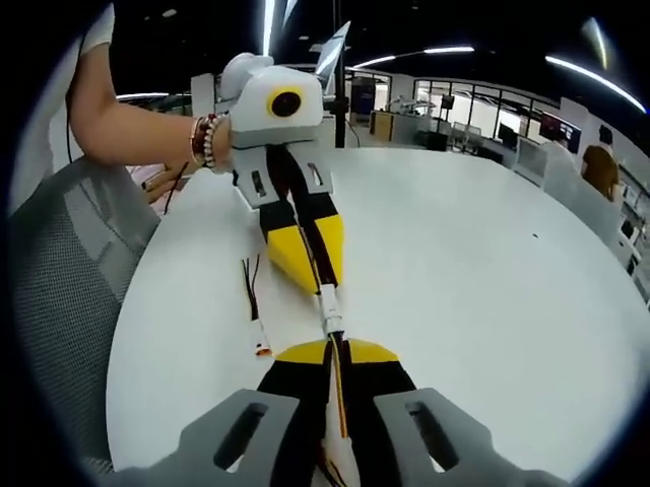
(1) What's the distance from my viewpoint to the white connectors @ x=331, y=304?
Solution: 5.5 inches
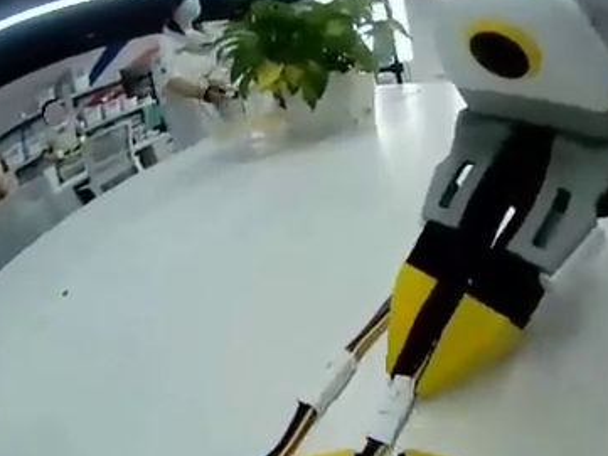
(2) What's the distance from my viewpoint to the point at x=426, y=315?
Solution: 5.4 inches
